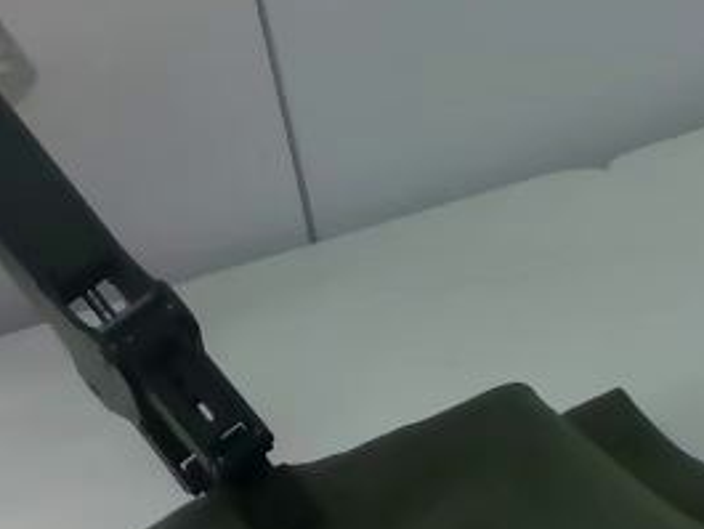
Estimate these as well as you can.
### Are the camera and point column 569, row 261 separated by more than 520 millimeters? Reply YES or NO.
YES

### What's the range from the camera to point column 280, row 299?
about 750 millimeters

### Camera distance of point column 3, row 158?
about 446 millimeters

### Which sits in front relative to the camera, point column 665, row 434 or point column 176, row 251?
point column 665, row 434

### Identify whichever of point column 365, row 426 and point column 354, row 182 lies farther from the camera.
point column 354, row 182

